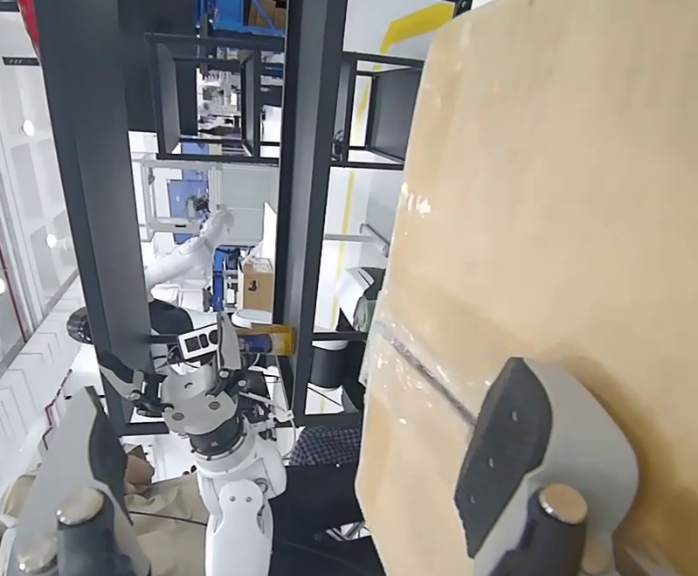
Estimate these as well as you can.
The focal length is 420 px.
| camera depth of the surface at [267, 433] (cm) | 49.8 |
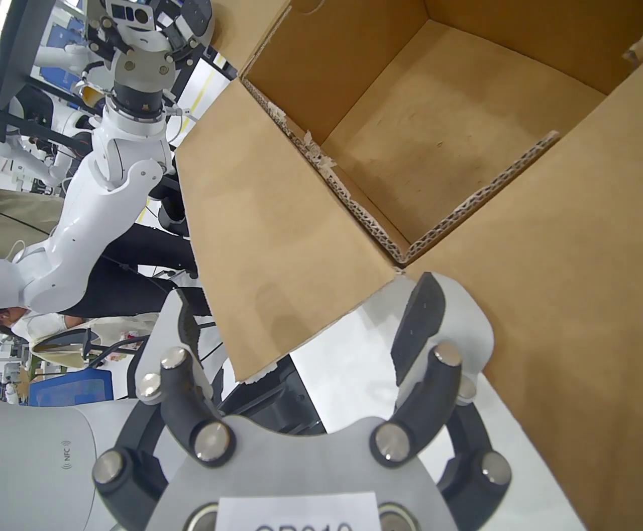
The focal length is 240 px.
| camera depth of the surface at [197, 418] (cm) | 6.4 |
